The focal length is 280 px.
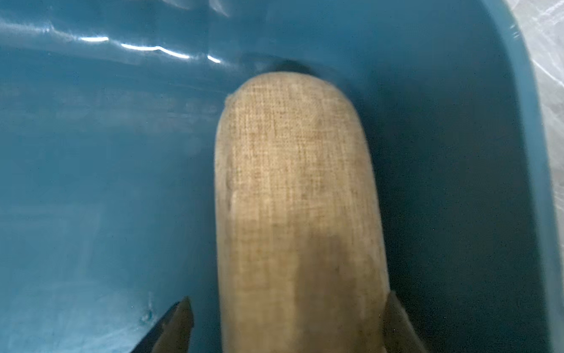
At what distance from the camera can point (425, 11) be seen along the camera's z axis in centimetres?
9.2

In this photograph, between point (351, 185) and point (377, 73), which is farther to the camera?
point (377, 73)

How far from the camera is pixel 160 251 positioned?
0.386 ft

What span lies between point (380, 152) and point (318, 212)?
55 millimetres

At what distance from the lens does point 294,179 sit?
98mm

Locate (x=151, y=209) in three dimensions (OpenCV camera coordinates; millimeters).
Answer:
(-54, 12, 119)

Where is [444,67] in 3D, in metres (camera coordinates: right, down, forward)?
(0.056, -0.035, 0.097)

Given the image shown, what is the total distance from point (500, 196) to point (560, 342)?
3.4 cm

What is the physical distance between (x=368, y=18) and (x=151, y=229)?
115 millimetres

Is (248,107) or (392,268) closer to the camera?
(248,107)

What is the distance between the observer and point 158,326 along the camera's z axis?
85mm

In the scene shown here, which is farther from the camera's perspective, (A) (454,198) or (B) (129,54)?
(B) (129,54)

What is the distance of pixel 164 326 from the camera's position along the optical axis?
0.09 metres

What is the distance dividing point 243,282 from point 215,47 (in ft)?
0.30

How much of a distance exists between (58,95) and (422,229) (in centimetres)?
15.5

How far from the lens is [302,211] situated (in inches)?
3.75

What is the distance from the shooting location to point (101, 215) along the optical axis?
114mm

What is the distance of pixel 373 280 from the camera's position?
9.6cm

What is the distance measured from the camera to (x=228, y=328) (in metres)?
0.09

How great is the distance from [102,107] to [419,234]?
138 millimetres

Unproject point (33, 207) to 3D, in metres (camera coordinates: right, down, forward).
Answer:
(-0.095, 0.011, 0.110)
